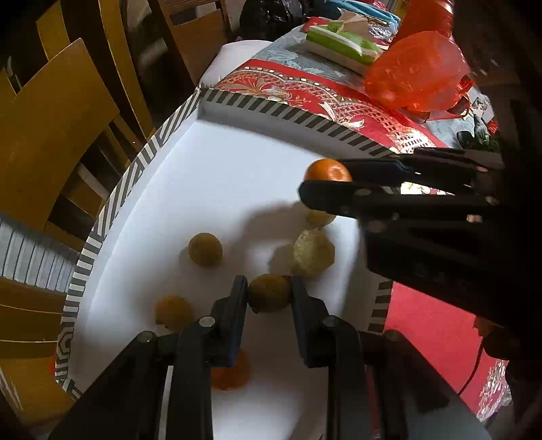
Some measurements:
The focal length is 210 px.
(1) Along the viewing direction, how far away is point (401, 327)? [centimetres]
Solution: about 15.4cm
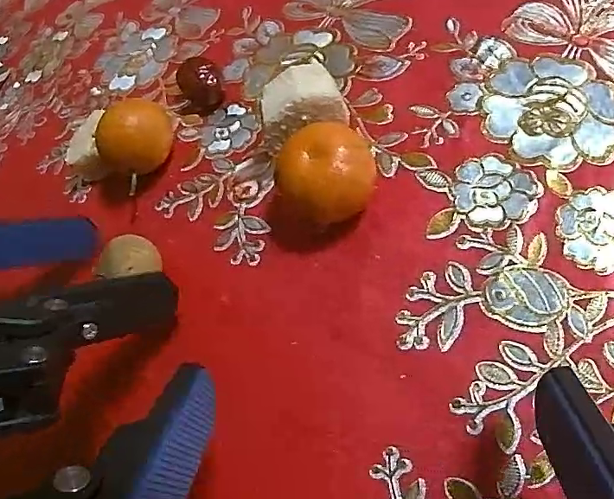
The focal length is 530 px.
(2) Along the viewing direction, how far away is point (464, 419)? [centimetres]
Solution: about 14.1cm
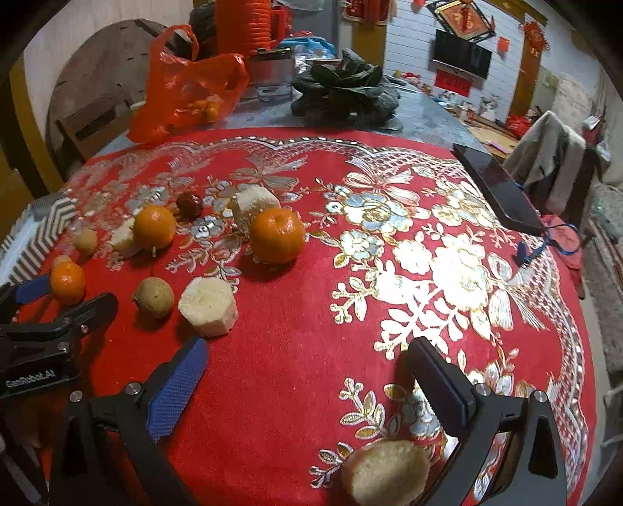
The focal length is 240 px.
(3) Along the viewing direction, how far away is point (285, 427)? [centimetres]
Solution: about 9.2cm
